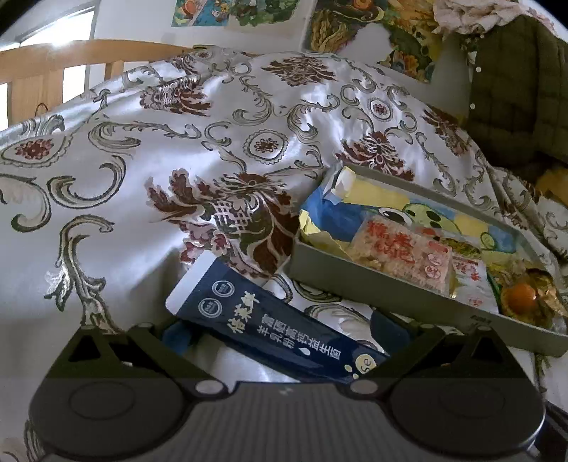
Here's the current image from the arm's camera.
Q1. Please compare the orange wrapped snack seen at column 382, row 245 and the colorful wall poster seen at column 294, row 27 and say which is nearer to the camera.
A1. the orange wrapped snack

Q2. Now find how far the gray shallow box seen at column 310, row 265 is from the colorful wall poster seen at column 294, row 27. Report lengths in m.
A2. 0.989m

